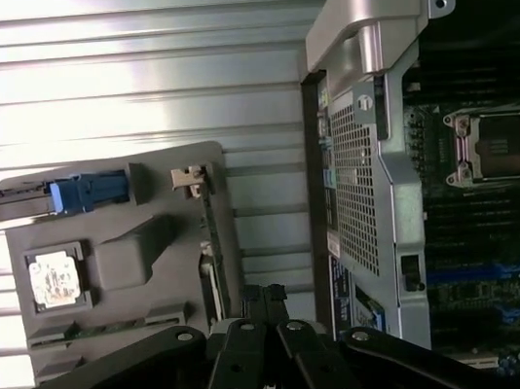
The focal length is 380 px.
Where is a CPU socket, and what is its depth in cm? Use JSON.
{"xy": [501, 140], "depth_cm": 35.2}
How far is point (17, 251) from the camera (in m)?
0.364
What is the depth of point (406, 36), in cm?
20.6
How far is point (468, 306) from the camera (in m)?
0.358
